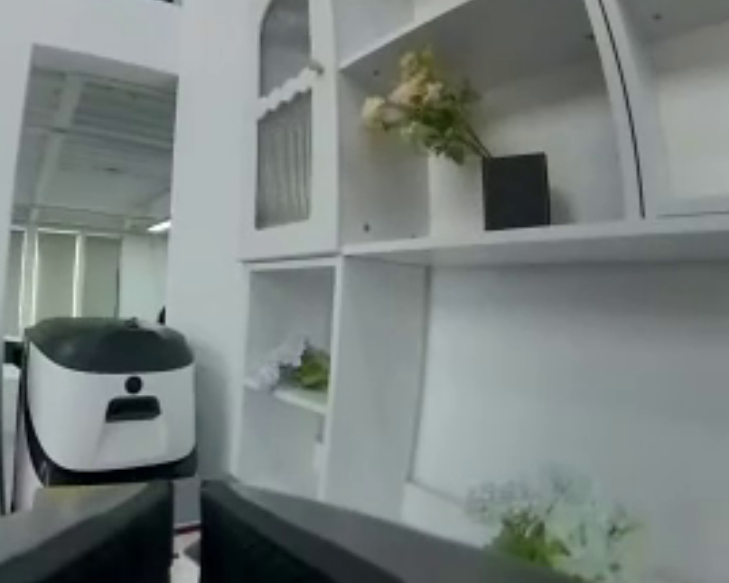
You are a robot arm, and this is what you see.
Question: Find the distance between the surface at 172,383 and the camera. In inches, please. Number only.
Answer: 43.2

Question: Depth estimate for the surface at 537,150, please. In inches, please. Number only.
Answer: 27.3

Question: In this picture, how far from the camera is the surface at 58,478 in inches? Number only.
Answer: 33.0

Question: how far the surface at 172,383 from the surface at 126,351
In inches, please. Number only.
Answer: 7.1

